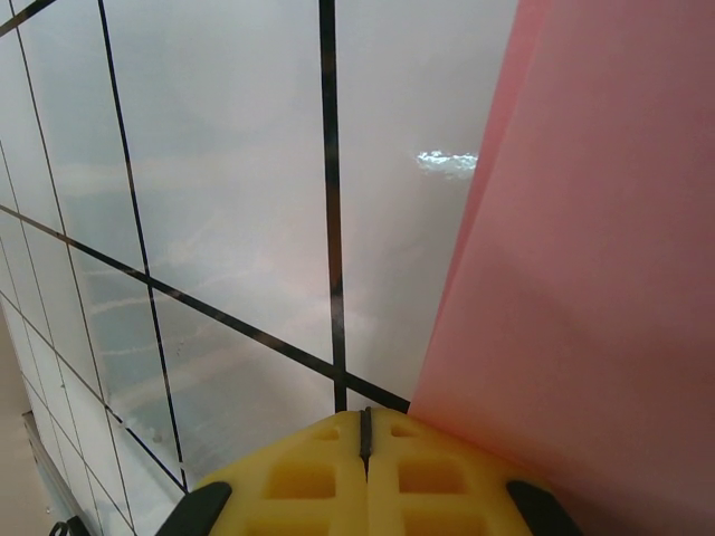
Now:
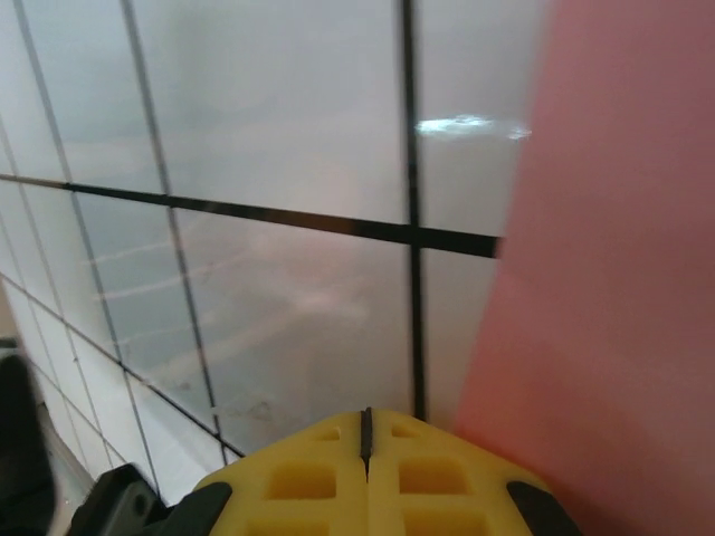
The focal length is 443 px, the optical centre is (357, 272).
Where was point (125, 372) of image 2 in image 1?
[107, 411]
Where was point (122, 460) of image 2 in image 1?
[101, 487]
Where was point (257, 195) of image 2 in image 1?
[220, 298]
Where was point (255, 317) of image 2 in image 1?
[217, 397]
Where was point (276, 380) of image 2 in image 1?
[234, 455]
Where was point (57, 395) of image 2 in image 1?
[44, 412]
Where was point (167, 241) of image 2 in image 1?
[145, 310]
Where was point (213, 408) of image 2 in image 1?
[182, 463]
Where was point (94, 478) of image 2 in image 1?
[75, 496]
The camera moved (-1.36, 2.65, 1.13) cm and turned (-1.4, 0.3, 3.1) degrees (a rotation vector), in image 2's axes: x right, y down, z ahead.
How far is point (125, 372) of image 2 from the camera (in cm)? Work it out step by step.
In image 1: (107, 411)
Lens distortion: small
Without the rotation = (107, 411) rotated by (1.4, -0.3, -3.1) degrees = (113, 413)
Parallax in y = 413 − 372 = 41 px
Pixels from centre = 413 − 272 = 141 px
Depth = (focal length × move down − pixels from centre × move ahead) ÷ parallax = (443 × 2.65 − 141 × 1.13) ÷ 41 = (1173.95 − 159.33) ÷ 41 = 1014.62 ÷ 41 = 24.7 cm
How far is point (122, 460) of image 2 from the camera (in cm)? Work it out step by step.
In image 1: (101, 487)
Lens distortion: small
Without the rotation = (101, 487) rotated by (1.4, -0.3, -3.1) degrees = (113, 488)
Parallax in y = 488 − 460 = 28 px
Pixels from centre = 488 − 272 = 216 px
Depth = (focal length × move down − pixels from centre × move ahead) ÷ parallax = (443 × 2.65 − 216 × 1.13) ÷ 28 = (1173.95 − 244.08) ÷ 28 = 929.87 ÷ 28 = 33.2 cm
